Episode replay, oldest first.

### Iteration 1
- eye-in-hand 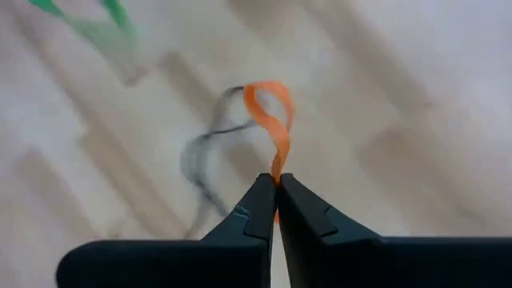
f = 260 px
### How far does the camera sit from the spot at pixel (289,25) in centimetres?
16.2

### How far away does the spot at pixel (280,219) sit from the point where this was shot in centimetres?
9.4


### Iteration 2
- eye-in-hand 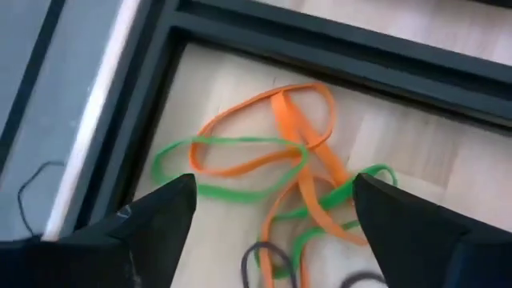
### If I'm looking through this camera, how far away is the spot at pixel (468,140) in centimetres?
11.5

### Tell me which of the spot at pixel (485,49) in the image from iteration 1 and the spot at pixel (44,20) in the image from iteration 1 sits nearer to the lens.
spot at pixel (485,49) in the image from iteration 1

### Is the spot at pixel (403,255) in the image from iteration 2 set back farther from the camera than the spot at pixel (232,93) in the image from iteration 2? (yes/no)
no

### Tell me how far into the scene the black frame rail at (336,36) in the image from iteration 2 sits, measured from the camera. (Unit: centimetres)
11.1

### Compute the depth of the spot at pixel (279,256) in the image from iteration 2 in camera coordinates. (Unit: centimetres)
12.3

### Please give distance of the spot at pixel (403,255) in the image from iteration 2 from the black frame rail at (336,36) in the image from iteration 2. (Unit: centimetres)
8.7

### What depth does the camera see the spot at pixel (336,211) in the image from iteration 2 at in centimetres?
12.0

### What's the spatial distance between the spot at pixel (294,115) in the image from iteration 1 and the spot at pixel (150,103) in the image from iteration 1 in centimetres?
9.9

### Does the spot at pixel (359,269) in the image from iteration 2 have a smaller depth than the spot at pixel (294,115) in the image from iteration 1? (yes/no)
yes

